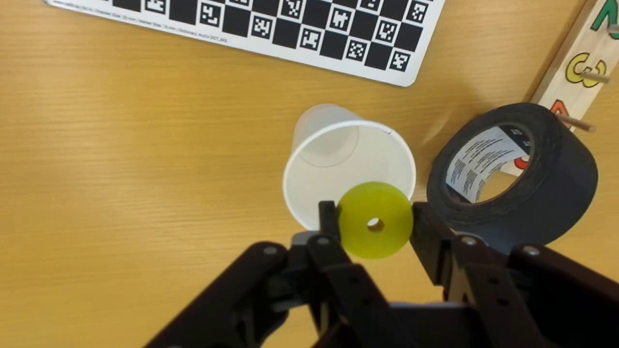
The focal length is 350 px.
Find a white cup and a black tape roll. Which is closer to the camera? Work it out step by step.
White cup: pixel (333, 181), depth ≈ 32.3 cm
Black tape roll: pixel (556, 179), depth ≈ 24.4 cm
Compare the depths: 24.4 < 32.3
Closer: black tape roll
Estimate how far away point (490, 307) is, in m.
0.086
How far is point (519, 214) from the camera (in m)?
0.255
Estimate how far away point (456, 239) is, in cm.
12.7
